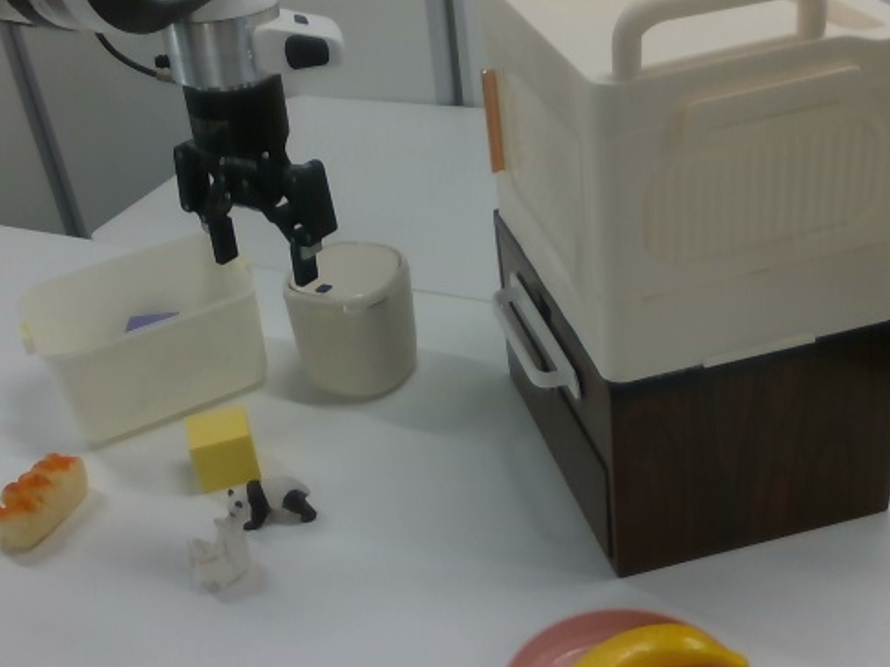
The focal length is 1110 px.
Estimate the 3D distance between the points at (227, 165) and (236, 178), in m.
0.01
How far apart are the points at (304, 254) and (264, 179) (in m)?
0.07
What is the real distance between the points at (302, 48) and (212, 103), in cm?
7.7
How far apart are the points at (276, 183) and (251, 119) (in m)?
0.05
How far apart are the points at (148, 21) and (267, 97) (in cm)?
12.8
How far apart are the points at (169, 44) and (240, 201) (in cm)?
13.7
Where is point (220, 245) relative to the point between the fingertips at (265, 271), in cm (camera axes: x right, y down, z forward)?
-4.0, -2.2, 1.0
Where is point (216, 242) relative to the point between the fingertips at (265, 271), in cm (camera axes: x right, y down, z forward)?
-4.2, -2.5, 0.6
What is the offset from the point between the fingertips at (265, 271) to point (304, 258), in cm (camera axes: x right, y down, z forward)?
3.7, -0.7, -4.7
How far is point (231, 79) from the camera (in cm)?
80.1
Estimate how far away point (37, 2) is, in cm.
72.6
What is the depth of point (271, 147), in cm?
84.3
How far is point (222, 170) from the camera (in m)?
0.88
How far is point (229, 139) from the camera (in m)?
0.83
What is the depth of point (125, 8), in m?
0.70
